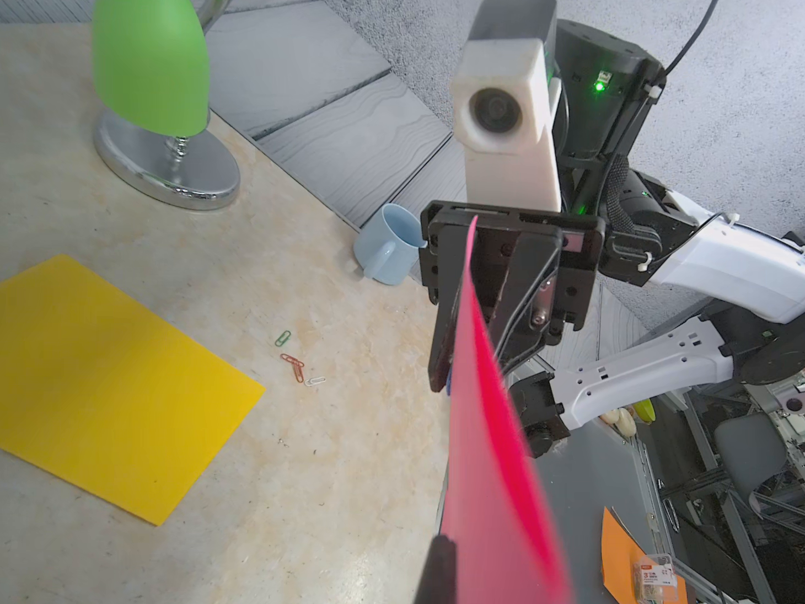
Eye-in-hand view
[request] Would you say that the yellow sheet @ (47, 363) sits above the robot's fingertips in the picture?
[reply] Yes.
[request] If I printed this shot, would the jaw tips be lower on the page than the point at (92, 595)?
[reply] No.
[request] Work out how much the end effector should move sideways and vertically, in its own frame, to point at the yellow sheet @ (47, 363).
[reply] In the gripper frame, pointing the fingers straight at the yellow sheet @ (47, 363) calls for a shift of 12.3 inches to the left and 2.3 inches down.
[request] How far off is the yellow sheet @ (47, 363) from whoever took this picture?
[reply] The yellow sheet @ (47, 363) sits about 11.4 inches away.
